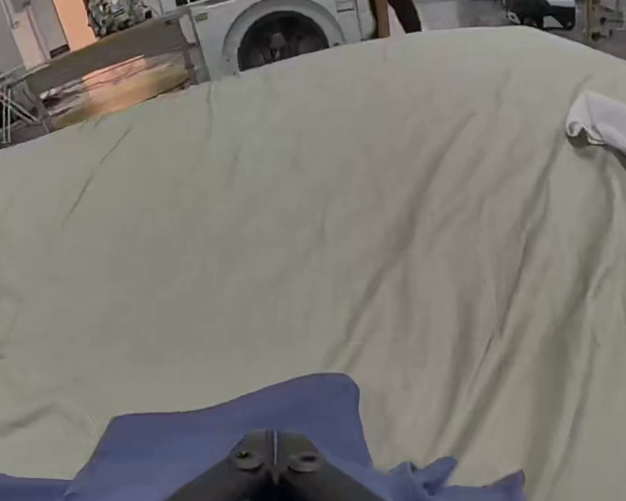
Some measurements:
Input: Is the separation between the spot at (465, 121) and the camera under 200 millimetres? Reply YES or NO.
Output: NO
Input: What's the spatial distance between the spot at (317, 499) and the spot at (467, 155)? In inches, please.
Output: My estimate is 16.3 inches.
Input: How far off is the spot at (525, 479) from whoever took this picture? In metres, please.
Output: Estimated at 0.178 metres.
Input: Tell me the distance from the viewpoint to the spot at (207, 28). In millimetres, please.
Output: 1306 millimetres, roughly.
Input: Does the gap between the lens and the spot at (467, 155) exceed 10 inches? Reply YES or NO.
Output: YES
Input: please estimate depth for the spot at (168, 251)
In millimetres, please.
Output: I'd estimate 386 millimetres.
